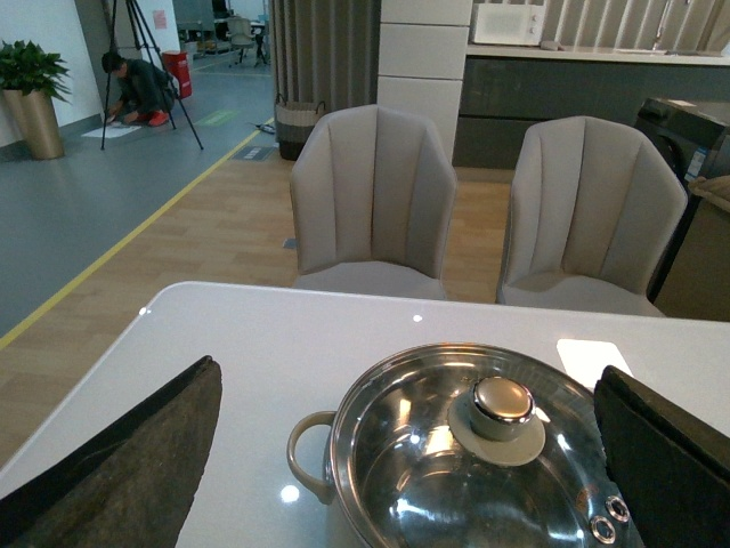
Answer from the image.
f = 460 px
[INFO] the lid knob at x=502, y=407 gripper-relative location (inches; positive means right and down and forward): (3.3, 6.2, 5.7)
